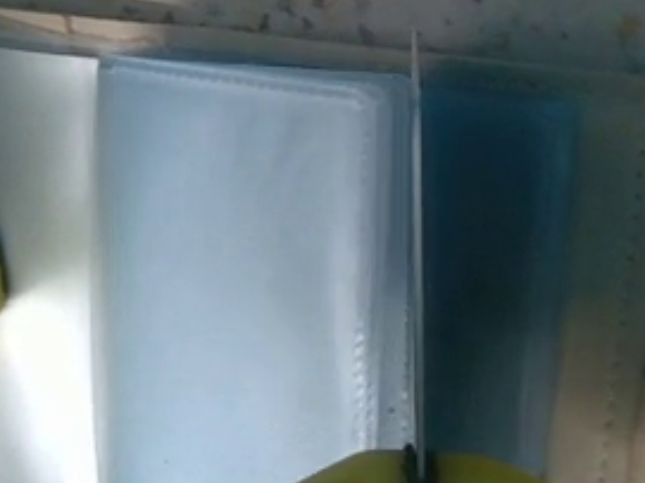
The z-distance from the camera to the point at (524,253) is 13.2cm.
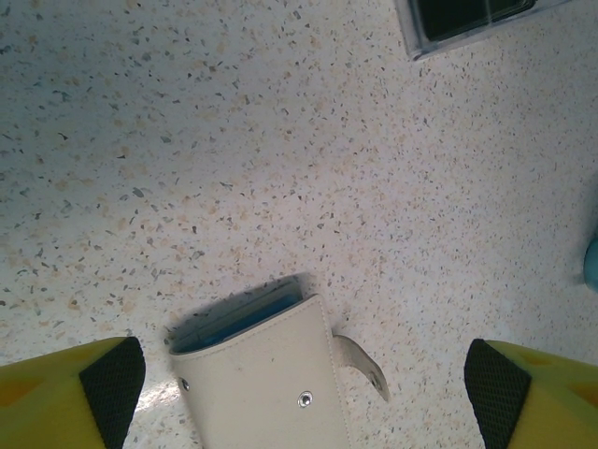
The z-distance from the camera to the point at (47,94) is 13.7cm.
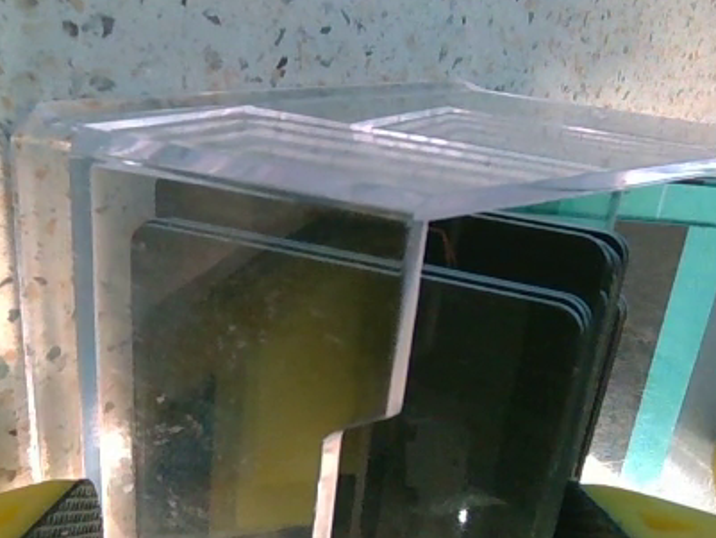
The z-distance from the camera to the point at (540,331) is 7.2cm.
